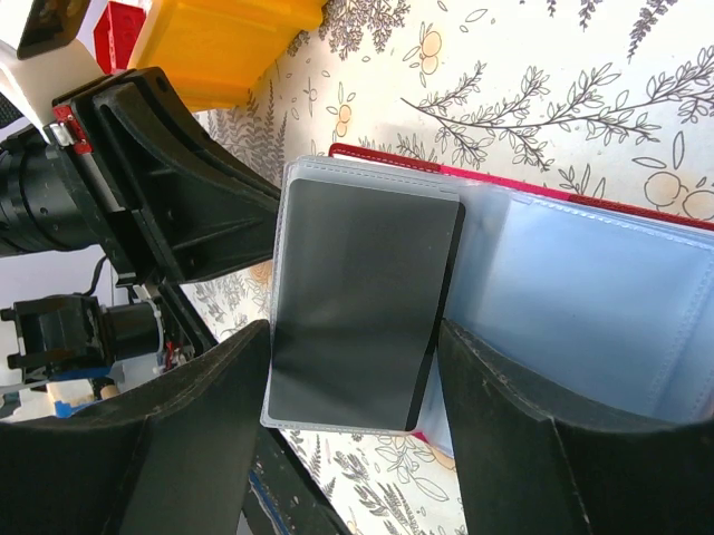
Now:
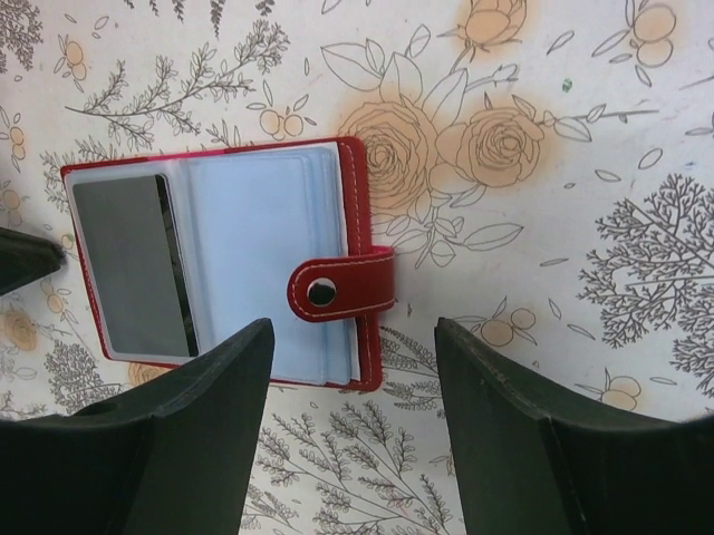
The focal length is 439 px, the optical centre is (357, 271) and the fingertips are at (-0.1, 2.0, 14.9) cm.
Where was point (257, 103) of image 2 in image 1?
[652, 158]
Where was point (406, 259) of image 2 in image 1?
out of view
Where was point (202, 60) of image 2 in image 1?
[591, 84]
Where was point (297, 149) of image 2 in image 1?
[699, 234]
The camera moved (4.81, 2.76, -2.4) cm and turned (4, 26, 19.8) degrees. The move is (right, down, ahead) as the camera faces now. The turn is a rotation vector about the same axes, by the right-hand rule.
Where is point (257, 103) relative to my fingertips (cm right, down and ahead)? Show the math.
In image 1: (652, 158)
Lens distortion: small
With the camera's turn undone = (652, 158) rotated by (-4, -26, -19.8) degrees = (379, 157)
Disparity in x = 379 - 257 = 122 px
Pixels from centre = 379 - 357 = 22 px
Depth = (focal length * move right - pixels from centre * move ahead) / disparity = (439 * 4.81 - 22 * (-2.4)) / 122 = (2111.59 - (-52.8)) / 122 = 2164.39 / 122 = 17.7 cm
Right of the camera = (x - centre x) * depth / focal length = (257 - 357) * 17.7 / 439 = -4.0 cm
Down from the camera = (y - centre y) * depth / focal length = (103 - 271) * 17.7 / 439 = -6.8 cm
From the fingertips = (right, down, depth) - fingertips = (-4.0, -6.8, 17.7) - (-0.1, 2.0, 14.9) = (-3.9, -8.8, 2.8) cm
Between the fingers? no
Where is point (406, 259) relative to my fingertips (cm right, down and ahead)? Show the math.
In image 1: out of view, so can't triangulate
Depth ≈ 16.8 cm
Right of the camera = (x - centre x) * depth / focal length = (406 - 357) * 16.8 / 439 = 1.9 cm
Down from the camera = (y - centre y) * depth / focal length = (259 - 271) * 16.8 / 439 = -0.5 cm
From the fingertips = (right, down, depth) - fingertips = (1.9, -0.5, 16.8) - (-0.1, 2.0, 14.9) = (2.0, -2.5, 1.9) cm
Between the fingers? no
